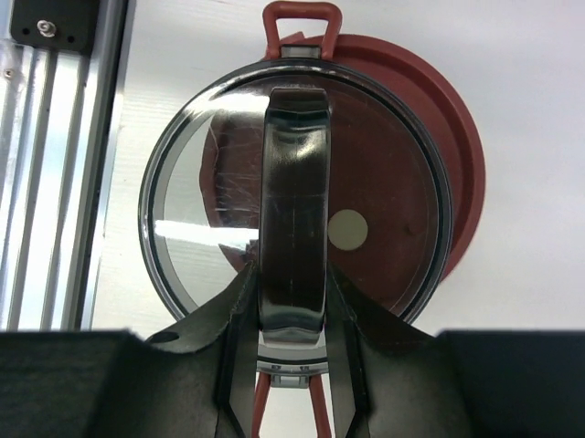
Which of these is closer to the viewer: point x=301, y=128 or the top lid @ x=209, y=182? Use a full sentence.
Between point x=301, y=128 and the top lid @ x=209, y=182, the lens is nearest to point x=301, y=128.
Does point x=57, y=130 fall at a range of less than 0.2m from the camera? Answer yes or no.
No
Compute the depth of point x=529, y=127 in camera coordinates. Use a full sentence.
Point x=529, y=127 is at a depth of 0.355m.
Tell me the distance between the top lid @ x=209, y=182 and point x=361, y=246. Use a full sentence.
The top lid @ x=209, y=182 and point x=361, y=246 sit about 0.077m from each other.
Estimate, in the real 3D scene, the distance from point x=57, y=130 to point x=451, y=96. Use a full sentence.
distance from point x=57, y=130 to point x=451, y=96 is roughly 0.340m
What's the length of the vector from point x=207, y=249 to point x=356, y=151? Use a full sentence.
A straight line from point x=207, y=249 to point x=356, y=151 would be 0.083m long.
How far does the camera sit from point x=361, y=246? Use a full sentence.
Point x=361, y=246 lies at roughly 0.170m from the camera.
Tell me how far into the scene point x=207, y=249 sits, measured from the camera. Use a full sentence.
The camera is separated from point x=207, y=249 by 0.166m.
